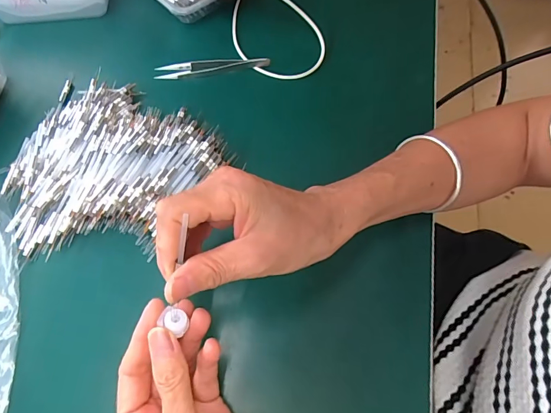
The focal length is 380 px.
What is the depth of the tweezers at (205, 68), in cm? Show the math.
Edge pixels: (154, 74), (269, 59)
True span across the line of sight: about 12.7 cm
Apparent span = sqrt((269 - 154)^2 + (74 - 59)^2) = 116 px
Distance from the camera = focal length * true span / apparent span = 380 * 12.7 / 116 = 41.6 cm
